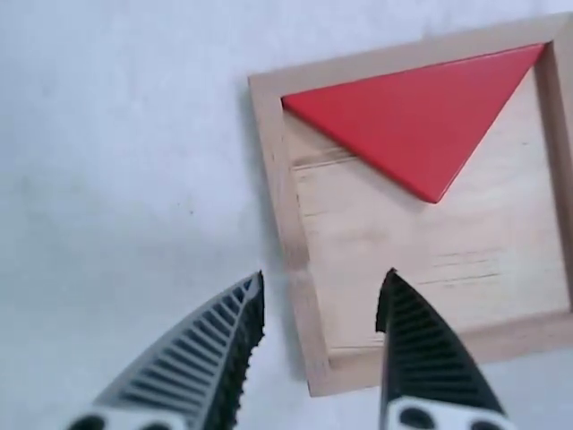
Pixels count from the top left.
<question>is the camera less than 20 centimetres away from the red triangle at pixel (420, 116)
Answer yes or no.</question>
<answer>Yes.</answer>
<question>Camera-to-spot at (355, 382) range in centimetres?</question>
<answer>I'd estimate 15.3 centimetres.</answer>
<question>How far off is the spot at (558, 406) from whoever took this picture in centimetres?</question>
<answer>The depth is 15.8 centimetres.</answer>
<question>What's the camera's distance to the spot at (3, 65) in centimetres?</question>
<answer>Close to 15.2 centimetres.</answer>
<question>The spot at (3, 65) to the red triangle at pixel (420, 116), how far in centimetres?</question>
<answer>Straight line: 15.7 centimetres.</answer>
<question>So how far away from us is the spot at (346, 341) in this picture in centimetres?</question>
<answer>It's about 15.7 centimetres away.</answer>
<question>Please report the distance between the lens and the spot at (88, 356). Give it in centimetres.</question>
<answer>Estimated at 15.9 centimetres.</answer>
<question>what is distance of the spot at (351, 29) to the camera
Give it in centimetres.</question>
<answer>15.0 centimetres or so.</answer>
